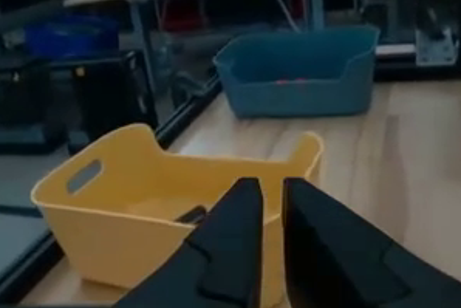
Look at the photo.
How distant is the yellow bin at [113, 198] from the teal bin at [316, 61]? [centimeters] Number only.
37.9
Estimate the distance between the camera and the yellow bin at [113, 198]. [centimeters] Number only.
45.1
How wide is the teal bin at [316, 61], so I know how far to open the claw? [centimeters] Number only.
18.5
